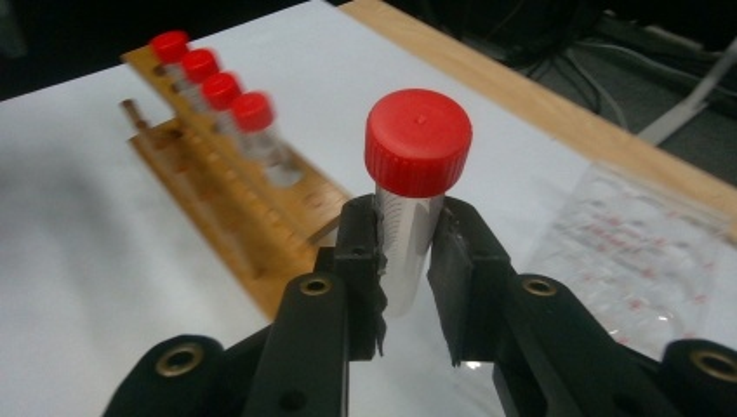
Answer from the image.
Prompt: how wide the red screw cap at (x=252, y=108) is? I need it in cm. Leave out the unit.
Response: 1.7

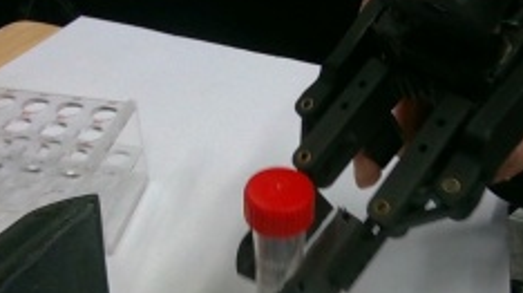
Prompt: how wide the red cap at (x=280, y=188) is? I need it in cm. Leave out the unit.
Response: 2.0

